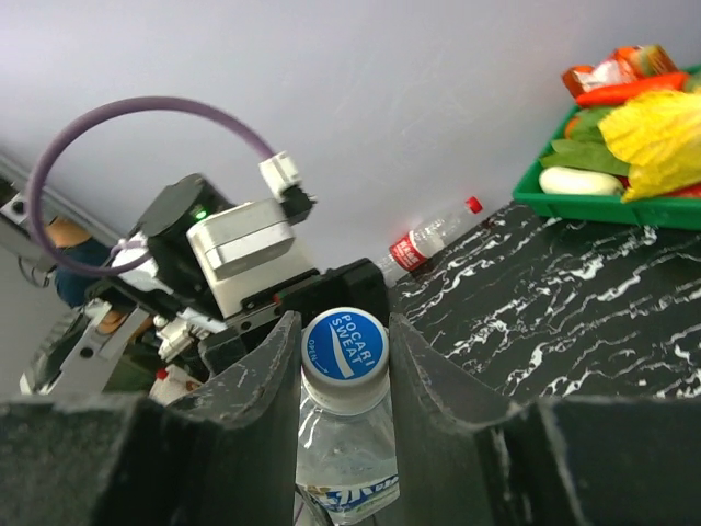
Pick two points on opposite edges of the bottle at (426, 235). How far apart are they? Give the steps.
Real span: about 6.3 cm
Edge pixels: (419, 224), (438, 251)
Span in pixels = sqrt((438 - 419)^2 + (251 - 224)^2) = 33 px
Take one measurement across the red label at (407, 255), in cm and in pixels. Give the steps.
Real span: about 6.2 cm
Edge pixels: (398, 242), (416, 267)
Span in pixels = sqrt((416 - 398)^2 + (267 - 242)^2) = 31 px
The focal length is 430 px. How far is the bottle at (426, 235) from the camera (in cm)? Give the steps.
Depth = focal length * real span / span in pixels = 430 * 6.3 / 33 = 82.1 cm
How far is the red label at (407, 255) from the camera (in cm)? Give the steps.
Depth = focal length * real span / span in pixels = 430 * 6.2 / 31 = 86.0 cm
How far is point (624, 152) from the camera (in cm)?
46.7
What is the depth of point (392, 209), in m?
0.823
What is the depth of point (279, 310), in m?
0.246
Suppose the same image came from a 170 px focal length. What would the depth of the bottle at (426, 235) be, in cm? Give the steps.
Depth = focal length * real span / span in pixels = 170 * 6.3 / 33 = 32.5 cm
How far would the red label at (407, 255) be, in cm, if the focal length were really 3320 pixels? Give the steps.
Depth = focal length * real span / span in pixels = 3320 * 6.2 / 31 = 664.0 cm
